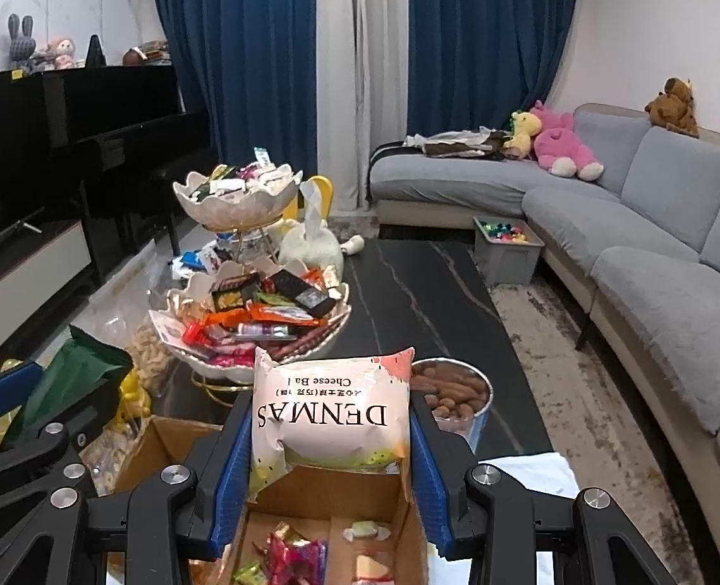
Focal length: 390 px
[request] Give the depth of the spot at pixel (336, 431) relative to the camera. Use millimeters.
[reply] Around 95 mm
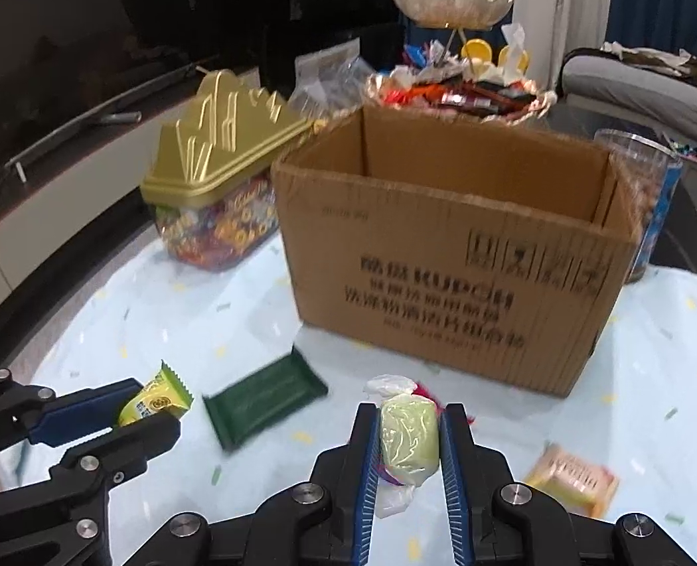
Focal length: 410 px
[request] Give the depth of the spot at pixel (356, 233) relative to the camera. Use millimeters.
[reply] Around 259 mm
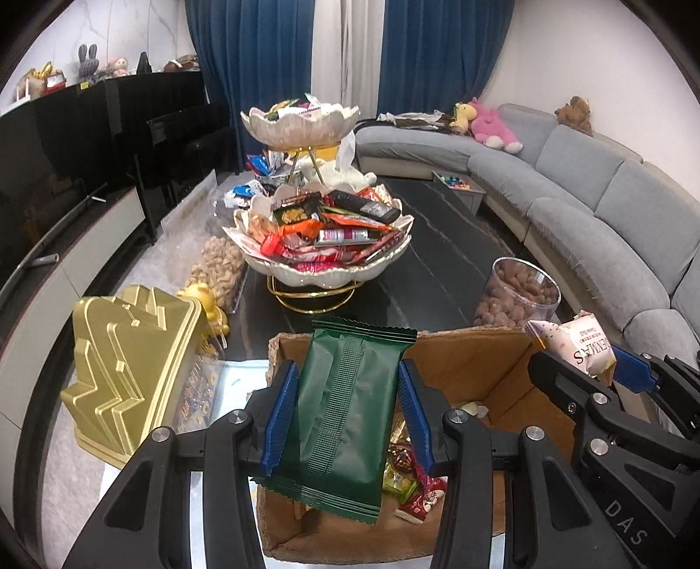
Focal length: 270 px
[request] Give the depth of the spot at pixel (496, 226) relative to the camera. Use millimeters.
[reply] Around 1416 mm
